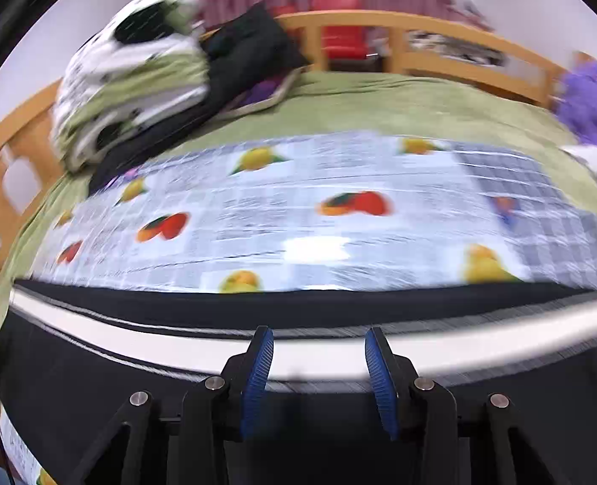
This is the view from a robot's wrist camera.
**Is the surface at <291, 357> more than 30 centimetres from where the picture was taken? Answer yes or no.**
no

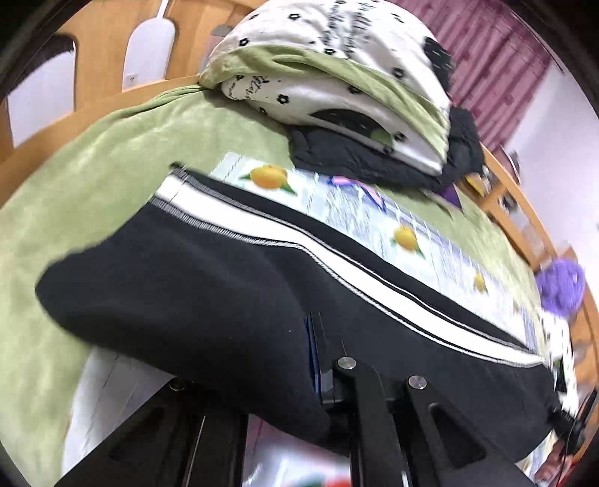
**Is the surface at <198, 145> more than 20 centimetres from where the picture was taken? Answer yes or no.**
yes

